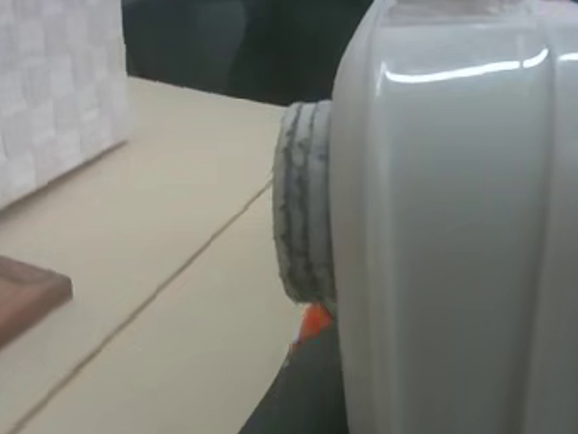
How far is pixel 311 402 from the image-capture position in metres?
0.067

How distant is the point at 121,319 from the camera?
404 mm

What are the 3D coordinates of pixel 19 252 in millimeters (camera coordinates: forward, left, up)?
(472, 180, -25)

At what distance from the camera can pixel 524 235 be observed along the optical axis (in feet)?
0.169

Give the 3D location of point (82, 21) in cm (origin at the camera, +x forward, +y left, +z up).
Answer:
(56.9, 16.2, 15.4)

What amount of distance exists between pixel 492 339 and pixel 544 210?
0.011m

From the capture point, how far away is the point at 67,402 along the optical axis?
13.26 inches

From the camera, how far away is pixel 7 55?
49.9 cm

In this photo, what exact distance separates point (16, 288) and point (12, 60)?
175mm

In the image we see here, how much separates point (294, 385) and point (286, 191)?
0.81 inches

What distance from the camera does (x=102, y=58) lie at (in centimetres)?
59.8

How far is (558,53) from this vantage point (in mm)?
56

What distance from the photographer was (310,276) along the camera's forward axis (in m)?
0.066

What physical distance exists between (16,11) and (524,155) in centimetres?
51.4

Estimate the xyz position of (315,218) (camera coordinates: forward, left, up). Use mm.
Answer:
(64, -3, 0)

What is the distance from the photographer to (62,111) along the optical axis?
556 mm
